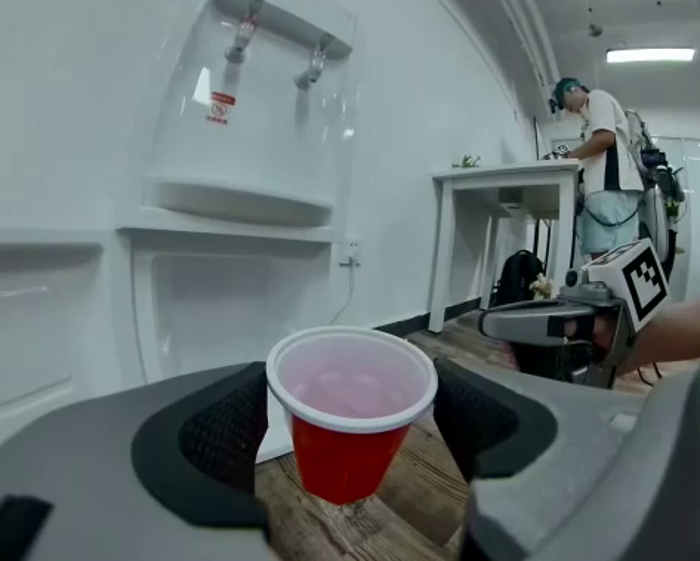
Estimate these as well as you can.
Question: What's the distance between the point at (458, 279) and the point at (446, 138)?
A: 1.137 m
B: 0.810 m
Answer: B: 0.810 m

Question: Can you tell me whether the point at (459, 91) or the point at (518, 224) is closer to the camera?
A: the point at (518, 224)
B: the point at (459, 91)
Answer: B: the point at (459, 91)

Question: Can you tell me which is farther away, the point at (506, 71) or the point at (475, 165)?
A: the point at (475, 165)
B: the point at (506, 71)
Answer: B: the point at (506, 71)

Question: Let me know the depth of the point at (210, 351).
A: 0.434 m
B: 0.930 m
Answer: A: 0.434 m

Question: How far is the point at (210, 351) from the point at (459, 91)?
A: 1.747 m
B: 2.824 m
C: 1.080 m
Answer: A: 1.747 m

